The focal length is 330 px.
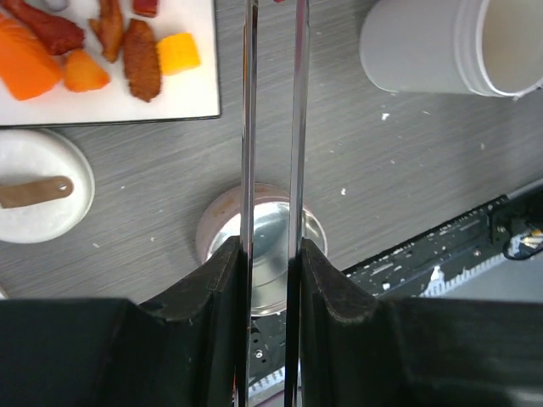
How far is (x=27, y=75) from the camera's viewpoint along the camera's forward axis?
257mm

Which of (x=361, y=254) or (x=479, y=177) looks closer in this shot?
(x=361, y=254)

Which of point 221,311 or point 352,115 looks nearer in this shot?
point 221,311

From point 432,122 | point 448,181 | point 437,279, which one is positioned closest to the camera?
point 432,122

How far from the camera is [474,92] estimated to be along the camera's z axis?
0.280 metres

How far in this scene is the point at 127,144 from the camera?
32.6cm

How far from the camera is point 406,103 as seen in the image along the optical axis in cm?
41.8

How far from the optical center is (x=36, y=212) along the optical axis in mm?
295

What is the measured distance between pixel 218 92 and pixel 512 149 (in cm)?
46.5

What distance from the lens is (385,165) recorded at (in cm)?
43.8

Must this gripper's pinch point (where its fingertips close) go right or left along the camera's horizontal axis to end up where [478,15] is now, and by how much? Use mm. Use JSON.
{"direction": "right", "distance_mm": 151}

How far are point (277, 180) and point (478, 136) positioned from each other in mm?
313

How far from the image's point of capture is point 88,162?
31.9 centimetres

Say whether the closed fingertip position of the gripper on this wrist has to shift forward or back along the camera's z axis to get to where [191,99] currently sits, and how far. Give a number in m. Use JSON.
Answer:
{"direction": "forward", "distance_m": 0.163}

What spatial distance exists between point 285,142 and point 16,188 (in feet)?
0.845

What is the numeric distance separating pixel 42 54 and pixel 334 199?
0.330m

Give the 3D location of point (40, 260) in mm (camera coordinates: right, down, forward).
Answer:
(-234, 56, 333)

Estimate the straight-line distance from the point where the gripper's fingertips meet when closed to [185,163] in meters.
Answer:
0.228

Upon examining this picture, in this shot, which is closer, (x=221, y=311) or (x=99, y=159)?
(x=221, y=311)

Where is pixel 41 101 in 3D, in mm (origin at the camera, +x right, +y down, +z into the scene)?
(-194, -87, 276)

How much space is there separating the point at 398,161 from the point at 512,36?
17.6 centimetres

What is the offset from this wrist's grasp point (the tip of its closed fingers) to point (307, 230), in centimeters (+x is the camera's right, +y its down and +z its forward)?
(4.1, 1.1, 21.8)

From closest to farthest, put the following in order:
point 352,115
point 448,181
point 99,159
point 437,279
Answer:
point 99,159
point 352,115
point 448,181
point 437,279

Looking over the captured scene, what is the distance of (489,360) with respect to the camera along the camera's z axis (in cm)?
3.2

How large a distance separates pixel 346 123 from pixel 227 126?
144 mm

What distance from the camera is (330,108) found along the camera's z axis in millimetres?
386

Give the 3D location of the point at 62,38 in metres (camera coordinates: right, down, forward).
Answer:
(-0.164, -0.130, 0.258)
